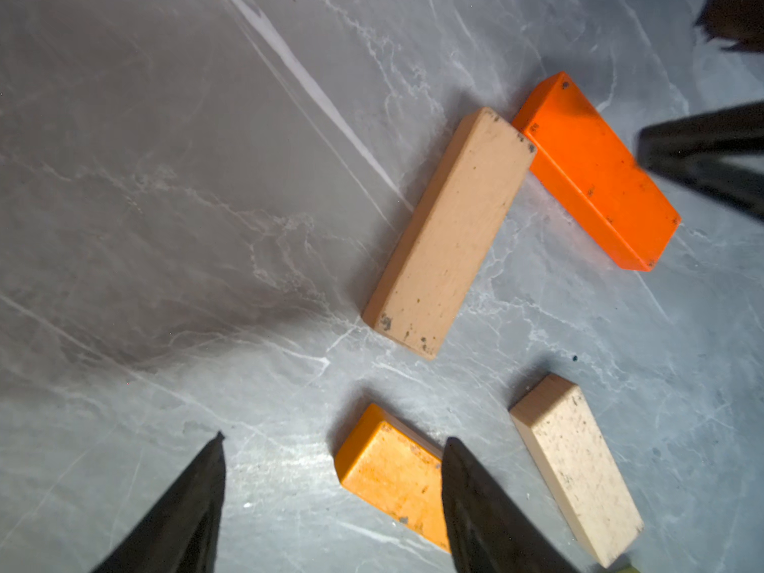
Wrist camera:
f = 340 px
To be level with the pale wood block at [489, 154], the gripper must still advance 7.0 centimetres.
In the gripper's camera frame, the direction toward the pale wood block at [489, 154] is up.
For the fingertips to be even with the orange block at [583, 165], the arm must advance 7.9 centimetres.
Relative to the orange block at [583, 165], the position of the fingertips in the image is lower.
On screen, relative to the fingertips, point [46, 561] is lower.
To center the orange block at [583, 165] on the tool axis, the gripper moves 10.1 centimetres right and 6.0 centimetres up.
